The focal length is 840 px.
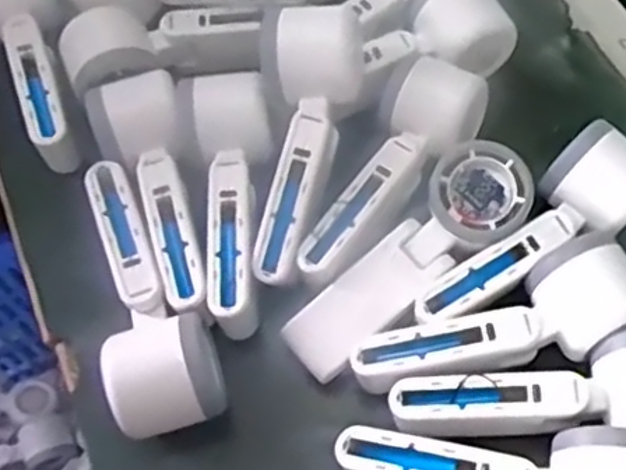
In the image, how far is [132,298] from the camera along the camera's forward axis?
0.477 meters

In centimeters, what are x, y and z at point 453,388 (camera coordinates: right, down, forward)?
(7.4, 8.1, 44.1)

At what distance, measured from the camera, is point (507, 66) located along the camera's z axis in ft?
1.895

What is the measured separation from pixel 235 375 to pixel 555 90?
286 millimetres

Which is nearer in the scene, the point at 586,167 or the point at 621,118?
the point at 586,167

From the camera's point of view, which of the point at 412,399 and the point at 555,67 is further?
the point at 555,67

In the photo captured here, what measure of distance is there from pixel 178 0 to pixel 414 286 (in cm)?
25.0

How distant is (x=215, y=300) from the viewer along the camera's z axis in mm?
472

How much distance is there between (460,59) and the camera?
0.557 metres

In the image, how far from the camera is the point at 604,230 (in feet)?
1.551

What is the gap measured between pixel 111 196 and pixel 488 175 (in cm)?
22.1

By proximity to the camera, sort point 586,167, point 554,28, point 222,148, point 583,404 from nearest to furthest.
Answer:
1. point 583,404
2. point 586,167
3. point 222,148
4. point 554,28

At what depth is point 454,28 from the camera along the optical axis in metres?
0.551

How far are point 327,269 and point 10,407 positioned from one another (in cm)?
68.2

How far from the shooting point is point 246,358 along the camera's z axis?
50.4 centimetres

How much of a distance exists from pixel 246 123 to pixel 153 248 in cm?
10.1

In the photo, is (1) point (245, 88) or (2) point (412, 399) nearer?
(2) point (412, 399)

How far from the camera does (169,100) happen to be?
0.538 metres

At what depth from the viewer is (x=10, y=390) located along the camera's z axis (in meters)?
1.035

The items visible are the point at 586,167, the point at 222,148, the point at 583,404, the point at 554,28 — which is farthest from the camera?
the point at 554,28

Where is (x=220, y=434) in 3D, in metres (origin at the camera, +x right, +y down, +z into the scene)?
(-0.052, 0.112, 0.484)

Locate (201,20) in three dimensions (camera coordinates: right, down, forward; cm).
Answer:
(-7.2, -14.1, 56.8)

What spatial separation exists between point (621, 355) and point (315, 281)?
0.175 metres
